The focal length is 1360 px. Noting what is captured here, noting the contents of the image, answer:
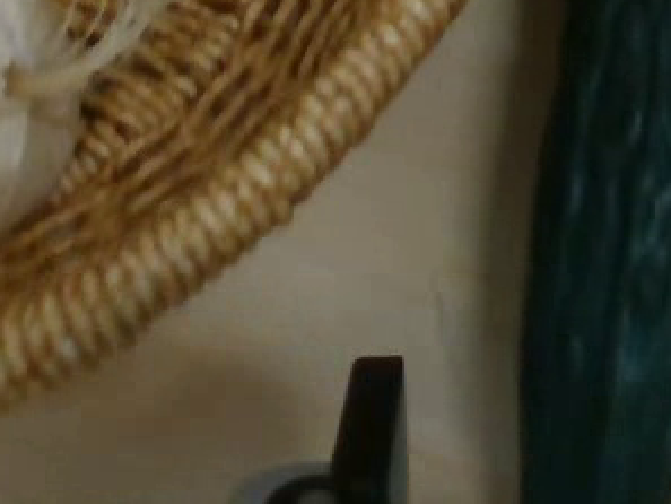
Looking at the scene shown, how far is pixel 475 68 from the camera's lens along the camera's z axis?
10.05 inches

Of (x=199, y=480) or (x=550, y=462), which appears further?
(x=199, y=480)

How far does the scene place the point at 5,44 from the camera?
217mm

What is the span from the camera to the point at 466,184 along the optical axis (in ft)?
0.819

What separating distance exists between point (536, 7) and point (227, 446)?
0.100m

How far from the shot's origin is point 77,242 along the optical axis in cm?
24.3

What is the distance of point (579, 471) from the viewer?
21.0 centimetres

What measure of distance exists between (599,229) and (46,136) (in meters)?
0.090

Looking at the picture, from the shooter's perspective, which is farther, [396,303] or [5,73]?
[396,303]

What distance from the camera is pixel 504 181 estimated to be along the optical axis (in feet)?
0.817

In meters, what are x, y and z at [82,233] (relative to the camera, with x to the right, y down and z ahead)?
(-0.043, -0.003, 0.244)

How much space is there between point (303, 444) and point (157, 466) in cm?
2.6

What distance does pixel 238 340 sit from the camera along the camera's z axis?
9.74 inches

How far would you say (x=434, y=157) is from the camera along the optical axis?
0.826 feet

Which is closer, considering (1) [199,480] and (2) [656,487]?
(2) [656,487]

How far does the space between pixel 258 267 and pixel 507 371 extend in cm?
4.9

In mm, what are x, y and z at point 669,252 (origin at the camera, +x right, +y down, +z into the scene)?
(52, 0, 208)

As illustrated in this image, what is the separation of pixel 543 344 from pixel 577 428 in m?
0.014

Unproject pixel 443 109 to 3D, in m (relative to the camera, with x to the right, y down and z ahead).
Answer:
(0.020, -0.027, 0.254)

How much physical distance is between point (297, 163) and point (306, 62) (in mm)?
77

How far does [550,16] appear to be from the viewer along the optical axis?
256mm
